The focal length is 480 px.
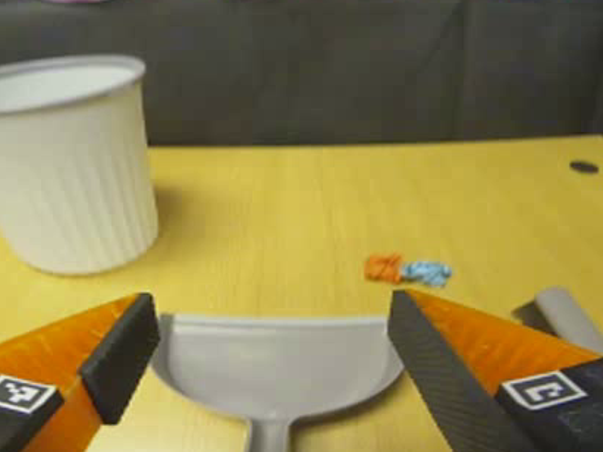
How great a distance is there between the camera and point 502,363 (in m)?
0.11

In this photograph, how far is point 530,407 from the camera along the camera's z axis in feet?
0.26

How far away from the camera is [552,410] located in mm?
77

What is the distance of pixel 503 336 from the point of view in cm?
11.7

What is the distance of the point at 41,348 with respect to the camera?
107 mm

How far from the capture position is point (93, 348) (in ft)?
0.37

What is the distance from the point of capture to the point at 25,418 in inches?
2.84
